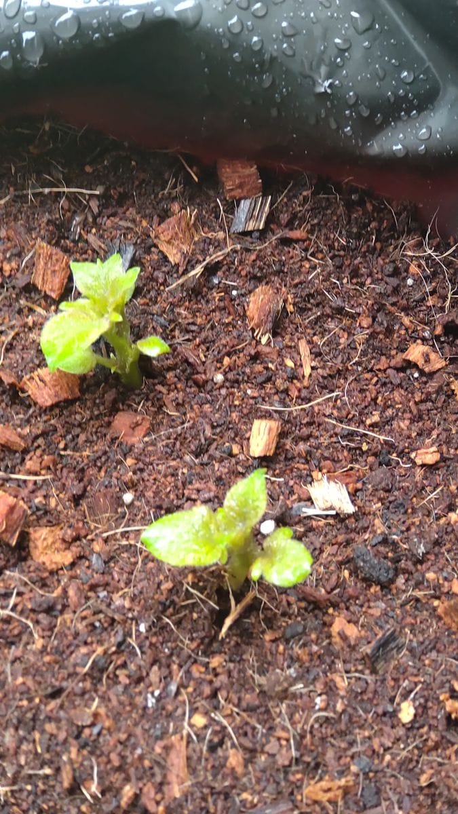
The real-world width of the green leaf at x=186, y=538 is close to 1.4 centimeters.
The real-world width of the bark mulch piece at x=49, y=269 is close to 1.2 centimeters.
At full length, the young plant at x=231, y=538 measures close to 4.1 centimeters.
